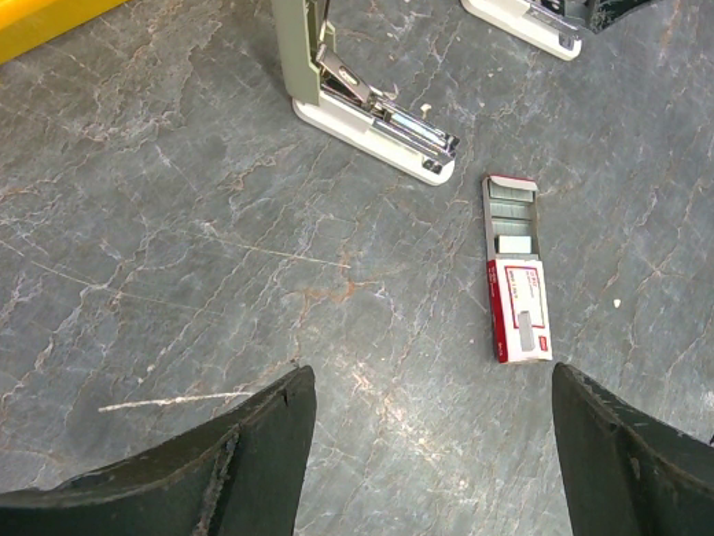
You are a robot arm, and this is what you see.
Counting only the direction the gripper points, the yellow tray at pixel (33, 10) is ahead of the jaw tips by 14.6cm.
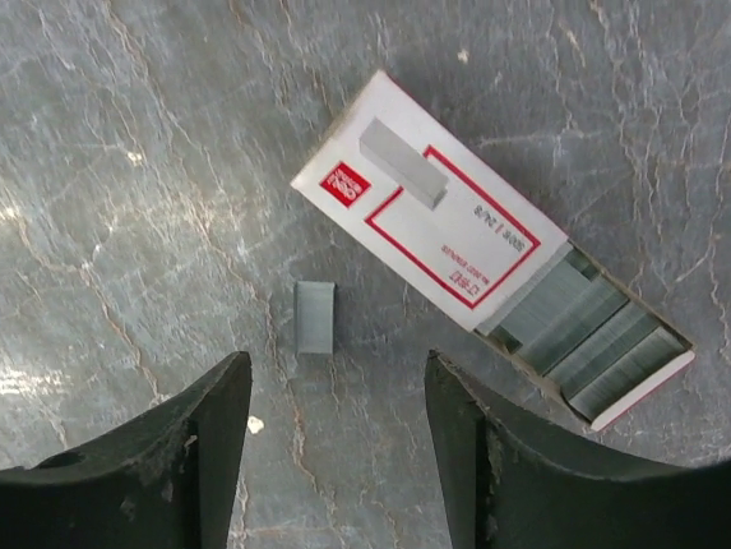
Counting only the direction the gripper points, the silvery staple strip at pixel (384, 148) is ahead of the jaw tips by 2.5cm.
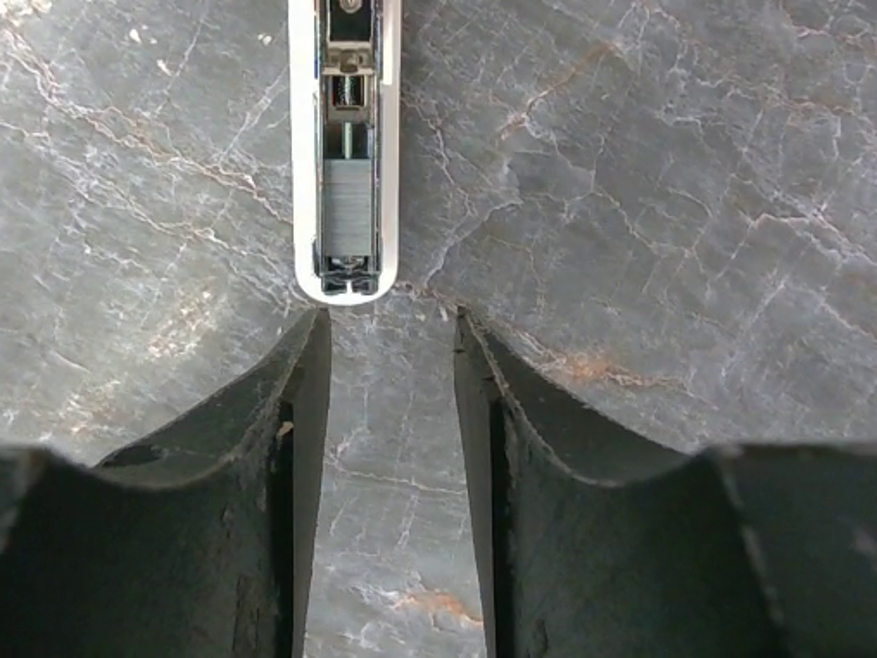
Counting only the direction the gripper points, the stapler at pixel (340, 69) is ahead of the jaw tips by 5.4cm.
